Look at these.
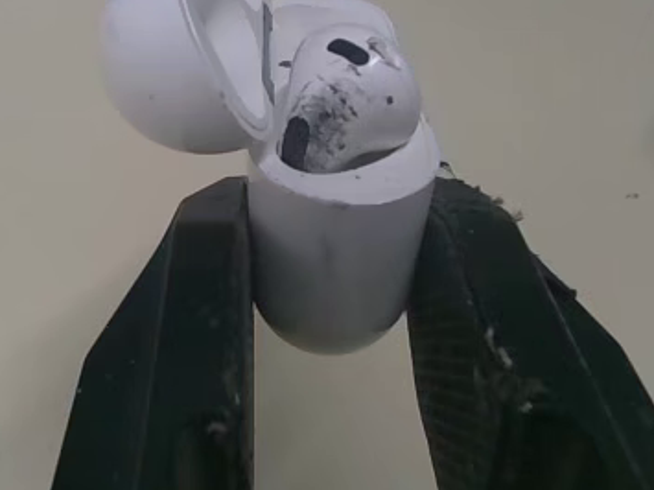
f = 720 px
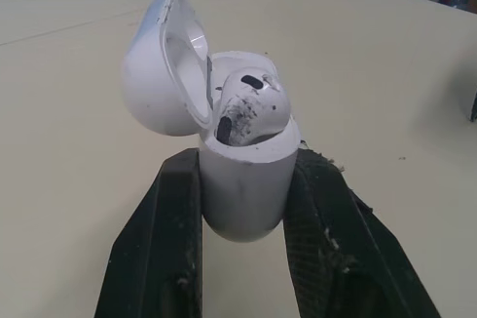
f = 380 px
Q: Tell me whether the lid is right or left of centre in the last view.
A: left
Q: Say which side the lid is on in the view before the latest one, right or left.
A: left
